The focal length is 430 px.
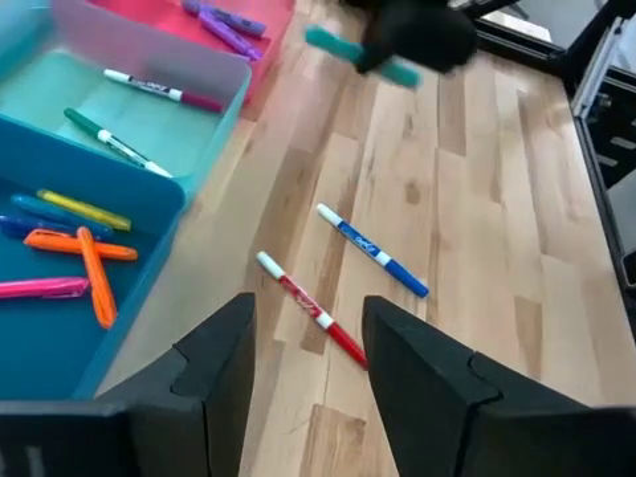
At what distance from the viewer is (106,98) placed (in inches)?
17.68

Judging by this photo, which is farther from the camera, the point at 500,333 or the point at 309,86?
the point at 309,86

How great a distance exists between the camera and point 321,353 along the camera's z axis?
358mm

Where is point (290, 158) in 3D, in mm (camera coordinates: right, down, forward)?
(-32, -89, 480)

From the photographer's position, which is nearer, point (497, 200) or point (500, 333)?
point (500, 333)

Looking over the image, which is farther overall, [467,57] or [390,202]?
[390,202]

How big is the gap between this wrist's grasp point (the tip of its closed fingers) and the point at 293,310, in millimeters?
267

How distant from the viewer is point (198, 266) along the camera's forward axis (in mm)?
369

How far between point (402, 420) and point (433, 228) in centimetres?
41.3

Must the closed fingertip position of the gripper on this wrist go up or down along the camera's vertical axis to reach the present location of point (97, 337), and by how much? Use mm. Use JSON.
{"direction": "down", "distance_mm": 55}

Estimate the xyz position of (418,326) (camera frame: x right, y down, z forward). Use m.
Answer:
(0.020, 0.018, 0.089)

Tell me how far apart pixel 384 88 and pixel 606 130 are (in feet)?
1.544

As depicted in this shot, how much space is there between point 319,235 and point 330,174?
8.8cm

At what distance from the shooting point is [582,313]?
0.471 metres

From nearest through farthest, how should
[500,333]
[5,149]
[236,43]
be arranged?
[5,149] → [500,333] → [236,43]

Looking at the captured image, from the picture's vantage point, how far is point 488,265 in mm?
471

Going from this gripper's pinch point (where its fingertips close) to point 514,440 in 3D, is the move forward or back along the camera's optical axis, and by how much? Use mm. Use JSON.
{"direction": "back", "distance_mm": 56}

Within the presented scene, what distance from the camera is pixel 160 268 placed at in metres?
0.344

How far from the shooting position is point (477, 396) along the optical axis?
2.46 inches

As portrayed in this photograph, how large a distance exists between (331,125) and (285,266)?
22.0 cm

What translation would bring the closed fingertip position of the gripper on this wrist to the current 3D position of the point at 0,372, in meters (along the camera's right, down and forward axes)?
(-0.220, 0.074, 0.166)

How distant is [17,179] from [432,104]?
522mm

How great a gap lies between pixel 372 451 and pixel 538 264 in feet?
0.965

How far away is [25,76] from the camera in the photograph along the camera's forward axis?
432mm

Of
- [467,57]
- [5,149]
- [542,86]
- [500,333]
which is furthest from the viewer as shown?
[542,86]

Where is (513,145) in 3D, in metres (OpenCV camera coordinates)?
(0.269, -0.129, 0.620)

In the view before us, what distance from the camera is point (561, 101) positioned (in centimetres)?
73.6
